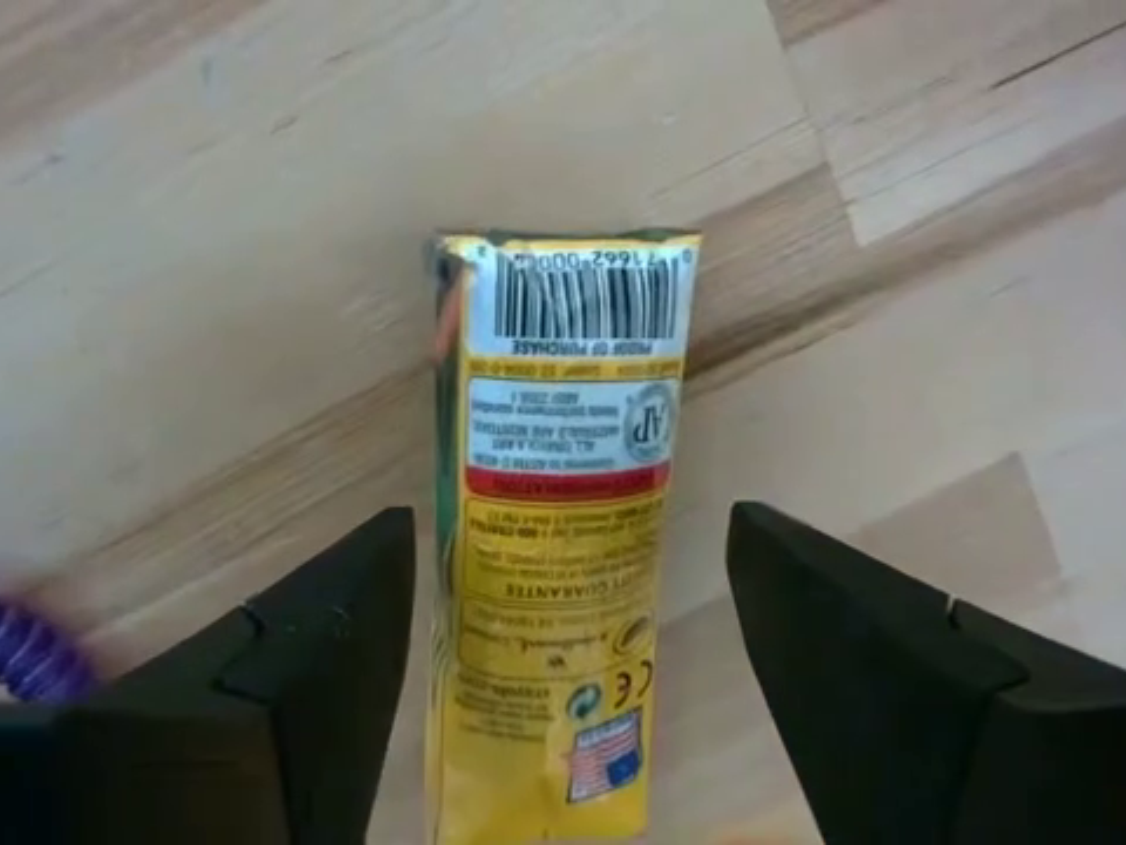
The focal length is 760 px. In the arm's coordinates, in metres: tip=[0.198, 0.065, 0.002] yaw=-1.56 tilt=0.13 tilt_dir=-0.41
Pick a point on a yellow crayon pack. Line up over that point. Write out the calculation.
Yellow crayon pack: at (550, 517)
Where the gripper would land: (592, 543)
Offset right in the picture ≈ -0.007 m
Offset up in the picture ≈ 0.005 m
Picture right, in the arm's axes = (cos(yaw), sin(yaw)) = (cos(-1.56), sin(-1.56)) = (0.011, -1.000)
Picture up, in the arm's axes = (-sin(yaw), cos(yaw)) = (1.000, 0.011)
Move = offset right * picture right + offset up * picture up = -0.007 * (0.011, -1.000) + 0.005 * (1.000, 0.011) = (0.005, 0.007) m
Target = tip + move = (0.198, 0.065) + (0.005, 0.007) = (0.203, 0.072) m
Length of the move = sqrt(0.005^2 + 0.007^2) = 0.009 m
Lined up already (within 0.02 m)? 0.009 < 0.02, so yes
